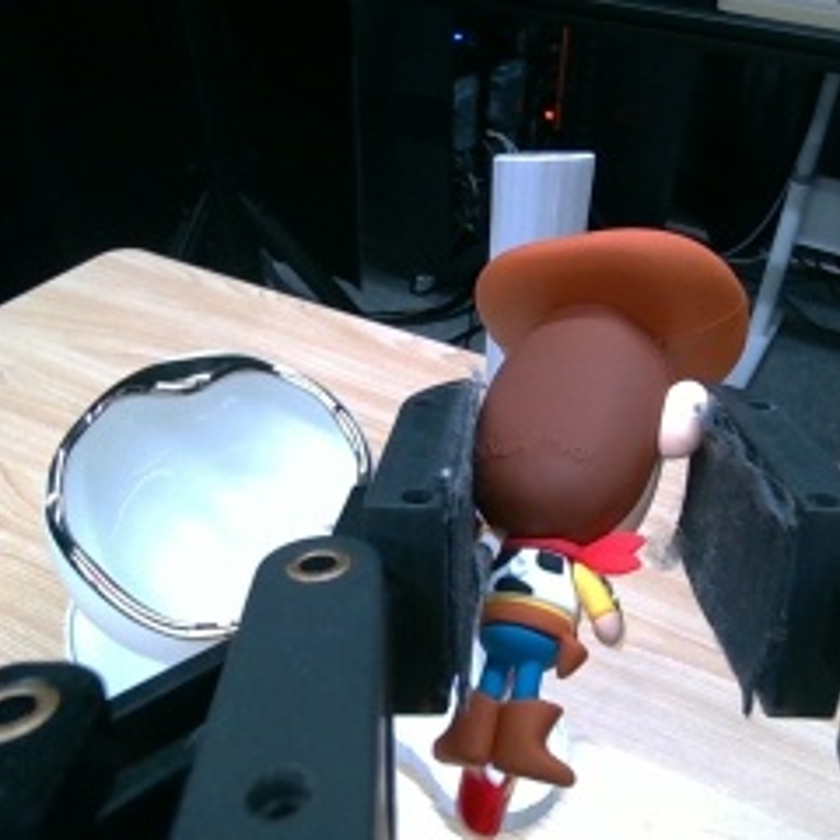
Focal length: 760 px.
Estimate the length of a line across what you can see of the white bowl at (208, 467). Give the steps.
Real size ~ 12.5 cm
Opposite edges: (75, 608), (299, 376)
Apparent size = sqrt((299 - 75)**2 + (608 - 376)**2) = 322 px
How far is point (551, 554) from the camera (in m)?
0.095
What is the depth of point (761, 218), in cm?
193.3
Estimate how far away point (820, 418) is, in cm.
151.7
